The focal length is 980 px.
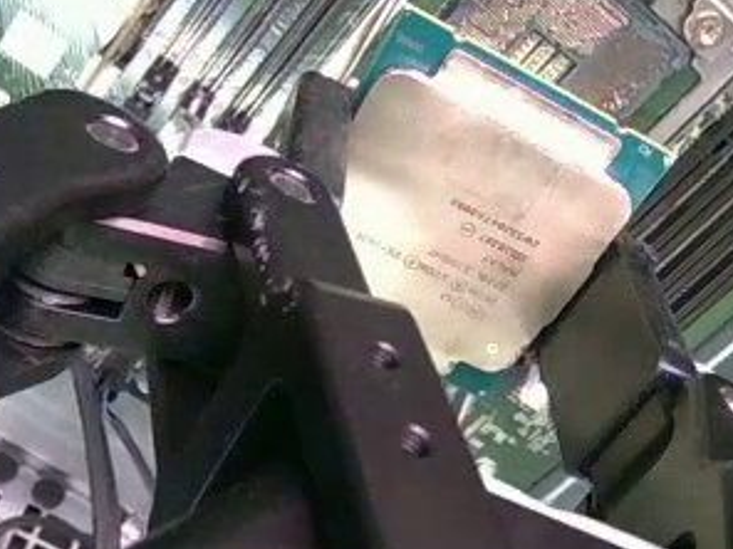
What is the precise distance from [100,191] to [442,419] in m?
0.041

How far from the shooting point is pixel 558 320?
0.152m

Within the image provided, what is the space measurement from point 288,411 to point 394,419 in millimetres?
12

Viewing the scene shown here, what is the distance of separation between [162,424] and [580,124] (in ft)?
0.232

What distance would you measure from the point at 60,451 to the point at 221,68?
0.150 metres

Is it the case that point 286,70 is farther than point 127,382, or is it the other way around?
point 127,382

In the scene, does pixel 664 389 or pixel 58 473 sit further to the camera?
pixel 58 473

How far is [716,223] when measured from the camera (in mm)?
250

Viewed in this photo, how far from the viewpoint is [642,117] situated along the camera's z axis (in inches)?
9.29

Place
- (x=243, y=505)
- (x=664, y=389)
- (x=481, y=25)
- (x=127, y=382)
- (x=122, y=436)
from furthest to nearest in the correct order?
(x=122, y=436), (x=127, y=382), (x=481, y=25), (x=664, y=389), (x=243, y=505)

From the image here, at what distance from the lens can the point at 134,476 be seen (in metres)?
0.324

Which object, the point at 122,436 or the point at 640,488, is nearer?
the point at 640,488

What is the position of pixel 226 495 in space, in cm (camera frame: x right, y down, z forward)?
(-1.1, 1.7, 7.7)

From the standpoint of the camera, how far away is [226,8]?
0.226m

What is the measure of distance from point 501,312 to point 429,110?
0.035m

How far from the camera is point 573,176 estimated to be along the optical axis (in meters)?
0.138

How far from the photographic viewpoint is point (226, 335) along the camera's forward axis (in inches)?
4.25

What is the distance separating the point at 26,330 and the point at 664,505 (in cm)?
7.0

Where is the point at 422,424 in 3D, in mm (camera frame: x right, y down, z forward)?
(5, 12, 80)

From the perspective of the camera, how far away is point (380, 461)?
0.241 ft

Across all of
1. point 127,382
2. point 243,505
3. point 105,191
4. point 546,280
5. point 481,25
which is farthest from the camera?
point 127,382

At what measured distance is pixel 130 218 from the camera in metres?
0.102

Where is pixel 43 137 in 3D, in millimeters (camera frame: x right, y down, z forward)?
(-32, -14, 97)
